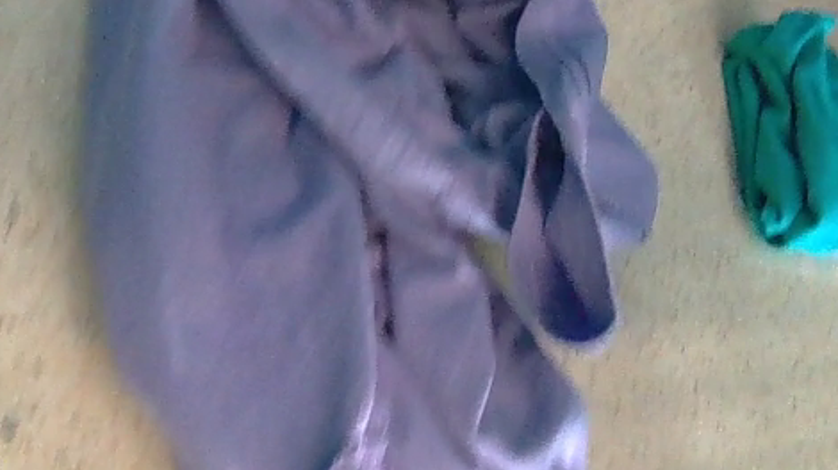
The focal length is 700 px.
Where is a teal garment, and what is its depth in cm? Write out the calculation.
Location: (806, 104)
Endpoints: (805, 11), (805, 251)
Size in the image = 251 - 11 = 240 px
True size: about 14.7 cm
Distance = focal length * true size / size in the image = 700 * 14.7 / 240 = 42.9 cm
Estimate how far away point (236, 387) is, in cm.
21.5
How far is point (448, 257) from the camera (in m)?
0.252
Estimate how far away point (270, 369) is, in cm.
22.0
